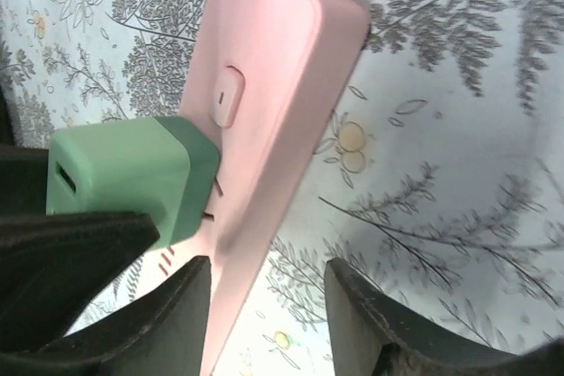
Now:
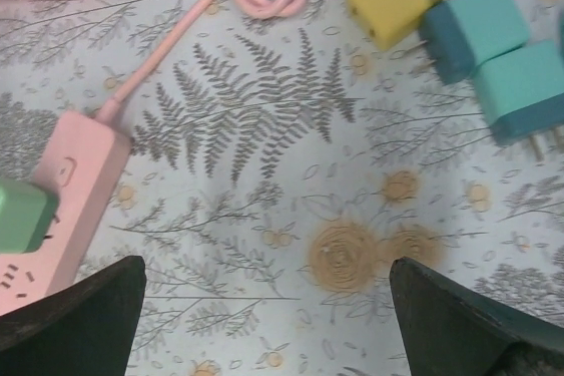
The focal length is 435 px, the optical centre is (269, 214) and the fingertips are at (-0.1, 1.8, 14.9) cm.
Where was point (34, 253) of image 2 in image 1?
[188, 241]
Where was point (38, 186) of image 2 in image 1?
[182, 128]
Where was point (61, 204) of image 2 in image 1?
[224, 160]
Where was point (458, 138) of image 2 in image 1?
out of view
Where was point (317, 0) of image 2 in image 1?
out of view
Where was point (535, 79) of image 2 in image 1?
out of view
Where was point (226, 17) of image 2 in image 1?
out of view
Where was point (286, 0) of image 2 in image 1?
out of view
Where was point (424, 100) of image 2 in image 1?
out of view
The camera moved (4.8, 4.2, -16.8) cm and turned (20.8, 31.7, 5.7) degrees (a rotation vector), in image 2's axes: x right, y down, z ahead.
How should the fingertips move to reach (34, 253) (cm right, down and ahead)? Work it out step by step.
In image 1: (188, 241)
Lens distortion: small
Without the rotation = (188, 241) rotated by (-20.8, -31.7, -5.7) degrees = (-147, 486)
Shift in y = 486 - 253 = 233 px
Pixels from centre = 486 - 214 = 272 px
Depth = (focal length · move down - pixels from centre · move ahead) / shift = (435 · 4.2 - 272 · (-16.8)) / 233 = (1827 - (-4569.6)) / 233 = 6396.6 / 233 = 27.5 cm
Right of the camera = (x - centre x) · depth / focal length = (34 - 269) · 27.5 / 435 = -14.9 cm
Down from the camera = (y - centre y) · depth / focal length = (253 - 214) · 27.5 / 435 = 2.5 cm
From the fingertips = (right, down, depth) - fingertips = (-14.9, 2.5, 27.5) - (-0.1, 1.8, 14.9) = (-14.8, 0.7, 12.6) cm
Would closing now pinch that exact spot? no
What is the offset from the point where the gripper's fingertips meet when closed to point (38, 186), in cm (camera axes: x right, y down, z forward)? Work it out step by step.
In image 1: (182, 128)
Lens distortion: small
Without the rotation = (182, 128) rotated by (-20.8, -31.7, -5.7) degrees = (-142, 318)
Shift in x = -142 - 38 = -180 px
Pixels from centre = -142 - 269 = -411 px
Depth = (focal length · move right - pixels from centre · move ahead) / shift = (435 · 4.8 - (-411) · (-16.8)) / (-180) = (2088 - 6904.8) / (-180) = -4816.8 / (-180) = 26.8 cm
Right of the camera = (x - centre x) · depth / focal length = (38 - 269) · 26.8 / 435 = -14.2 cm
Down from the camera = (y - centre y) · depth / focal length = (186 - 214) · 26.8 / 435 = -1.7 cm
From the fingertips = (right, down, depth) - fingertips = (-14.2, -1.7, 26.8) - (-0.1, 1.8, 14.9) = (-14.1, -3.5, 11.9) cm
Would closing now pinch that exact spot? no
